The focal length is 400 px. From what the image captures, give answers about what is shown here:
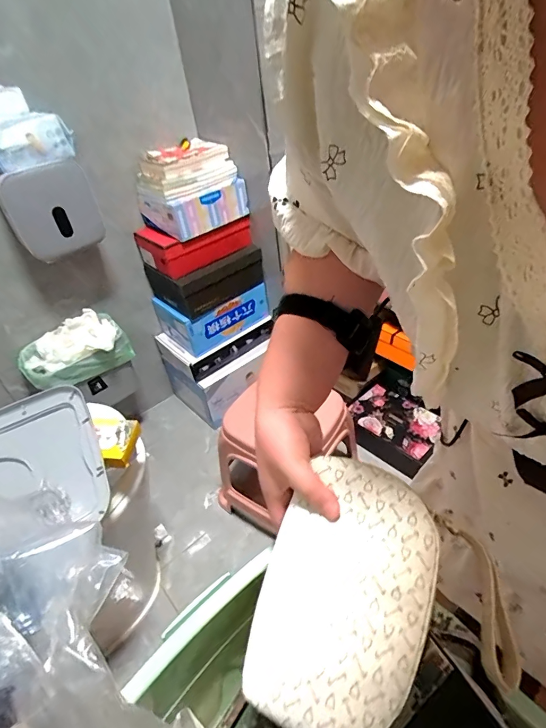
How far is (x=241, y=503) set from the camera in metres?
1.111

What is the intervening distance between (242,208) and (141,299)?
1.677 feet

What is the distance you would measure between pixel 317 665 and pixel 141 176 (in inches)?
50.02

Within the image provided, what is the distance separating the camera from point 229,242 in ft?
4.130

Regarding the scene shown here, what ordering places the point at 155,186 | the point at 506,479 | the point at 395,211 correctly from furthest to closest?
the point at 155,186, the point at 506,479, the point at 395,211

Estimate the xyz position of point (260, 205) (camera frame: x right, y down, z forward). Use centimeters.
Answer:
(-3.9, -50.0, 127.4)

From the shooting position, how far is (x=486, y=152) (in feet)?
0.607

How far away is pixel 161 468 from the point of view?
1.314m

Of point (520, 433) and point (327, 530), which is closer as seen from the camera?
point (520, 433)

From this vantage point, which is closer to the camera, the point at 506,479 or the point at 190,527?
the point at 506,479

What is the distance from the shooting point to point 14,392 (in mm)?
1221

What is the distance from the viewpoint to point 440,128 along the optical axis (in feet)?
0.617

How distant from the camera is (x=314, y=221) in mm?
369

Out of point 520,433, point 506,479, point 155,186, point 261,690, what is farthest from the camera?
point 155,186

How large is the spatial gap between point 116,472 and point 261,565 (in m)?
0.405

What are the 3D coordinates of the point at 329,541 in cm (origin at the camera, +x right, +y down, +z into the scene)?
(4.5, 14.2, 32.4)

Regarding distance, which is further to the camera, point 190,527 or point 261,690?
point 190,527

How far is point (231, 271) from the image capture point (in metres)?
1.296

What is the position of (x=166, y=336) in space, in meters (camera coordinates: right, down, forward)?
(-0.383, -0.098, 1.452)

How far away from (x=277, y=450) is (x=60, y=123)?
1040mm

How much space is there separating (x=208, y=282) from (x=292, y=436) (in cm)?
98.5

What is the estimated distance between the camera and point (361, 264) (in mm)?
348

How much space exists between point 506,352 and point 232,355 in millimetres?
1177
